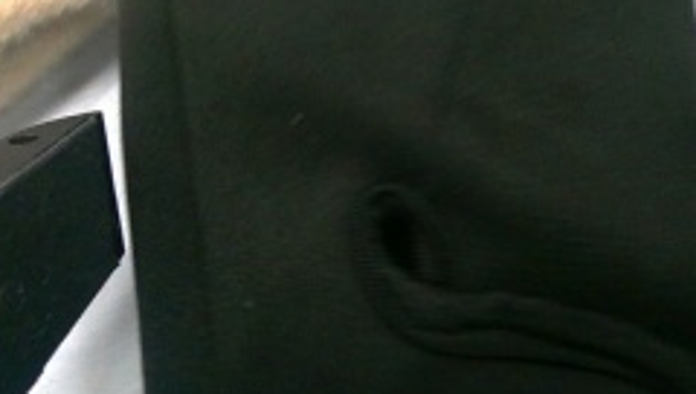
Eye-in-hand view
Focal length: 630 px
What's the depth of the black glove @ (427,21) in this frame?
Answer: I'd estimate 0.107 m.
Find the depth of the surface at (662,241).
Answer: Looks like 0.091 m.
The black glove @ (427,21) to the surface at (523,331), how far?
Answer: Somewhere around 0.054 m.
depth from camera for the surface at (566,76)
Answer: Close to 0.104 m.
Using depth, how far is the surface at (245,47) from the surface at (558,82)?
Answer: approx 0.053 m
